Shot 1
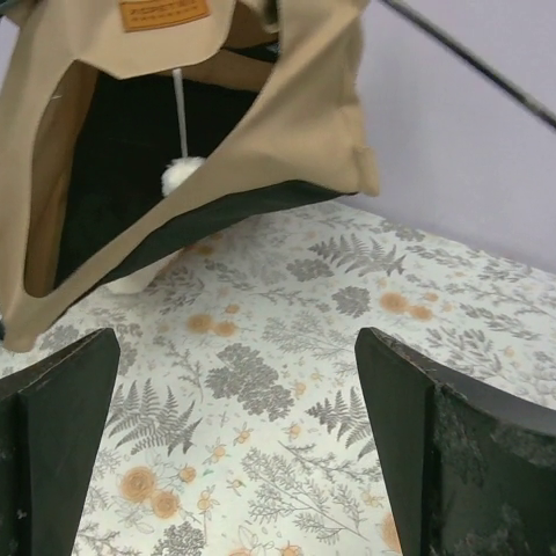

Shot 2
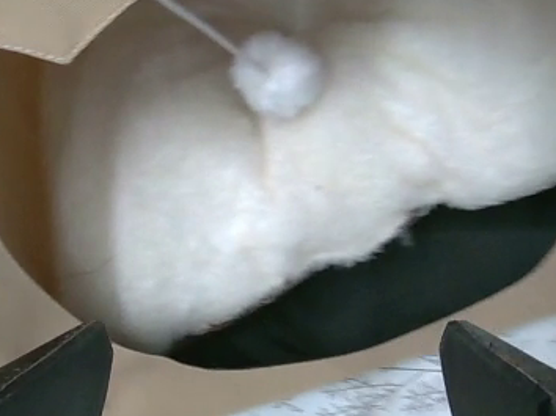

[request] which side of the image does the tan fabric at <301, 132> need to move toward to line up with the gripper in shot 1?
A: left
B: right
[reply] A
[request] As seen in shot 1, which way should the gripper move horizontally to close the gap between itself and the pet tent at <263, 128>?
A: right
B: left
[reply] A
